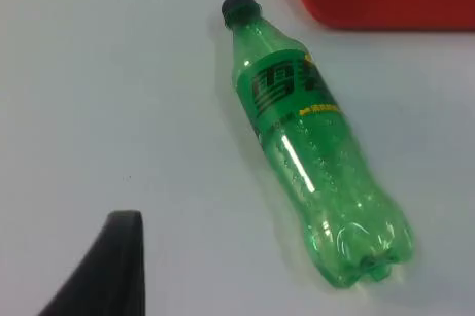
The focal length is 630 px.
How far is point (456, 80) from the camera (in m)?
0.503
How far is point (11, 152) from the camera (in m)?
0.466
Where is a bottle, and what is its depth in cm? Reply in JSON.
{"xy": [355, 231], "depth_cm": 37.7}
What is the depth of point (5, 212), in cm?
43.4
